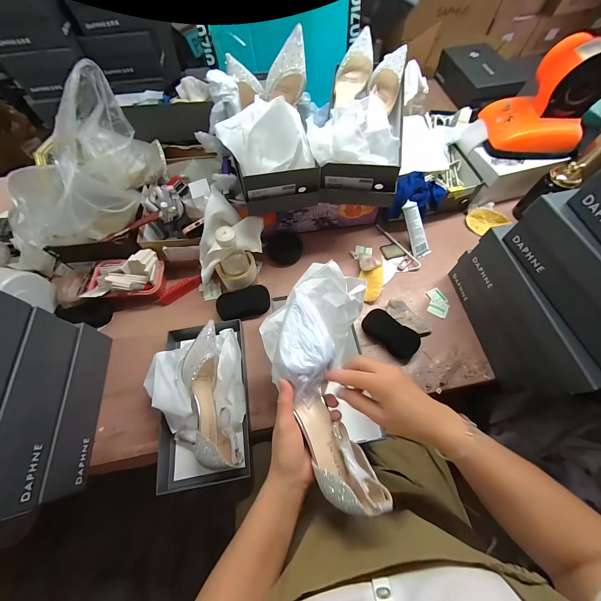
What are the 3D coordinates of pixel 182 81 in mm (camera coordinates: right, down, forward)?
(-318, -592, 703)

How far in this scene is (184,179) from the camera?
75.3 cm

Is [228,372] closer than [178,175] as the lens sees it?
Yes

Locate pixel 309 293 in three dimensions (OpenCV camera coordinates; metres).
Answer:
(0.017, -0.013, 0.462)

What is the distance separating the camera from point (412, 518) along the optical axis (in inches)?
12.25

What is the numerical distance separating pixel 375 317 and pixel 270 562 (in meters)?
0.45

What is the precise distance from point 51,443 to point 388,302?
0.69 m

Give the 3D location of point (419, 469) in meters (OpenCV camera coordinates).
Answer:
(0.209, 0.296, 0.457)

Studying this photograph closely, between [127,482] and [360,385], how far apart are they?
1.14 metres

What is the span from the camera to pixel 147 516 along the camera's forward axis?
38.94 inches

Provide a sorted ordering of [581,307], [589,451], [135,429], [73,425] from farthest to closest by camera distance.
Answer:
[589,451] → [135,429] → [73,425] → [581,307]

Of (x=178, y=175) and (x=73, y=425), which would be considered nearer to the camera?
(x=73, y=425)

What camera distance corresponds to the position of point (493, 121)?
0.69 metres

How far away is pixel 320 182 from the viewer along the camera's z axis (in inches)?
21.95

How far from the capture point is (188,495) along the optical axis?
3.394ft

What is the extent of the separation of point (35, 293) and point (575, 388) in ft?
3.36

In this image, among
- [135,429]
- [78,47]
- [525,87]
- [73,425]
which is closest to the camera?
[73,425]

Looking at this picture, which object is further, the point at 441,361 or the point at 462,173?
the point at 462,173

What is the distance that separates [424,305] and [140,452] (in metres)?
0.68

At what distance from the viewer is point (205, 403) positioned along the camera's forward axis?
1.671 ft

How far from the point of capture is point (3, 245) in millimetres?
672

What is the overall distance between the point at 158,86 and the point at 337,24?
54.4 cm

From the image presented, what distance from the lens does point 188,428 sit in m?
0.53
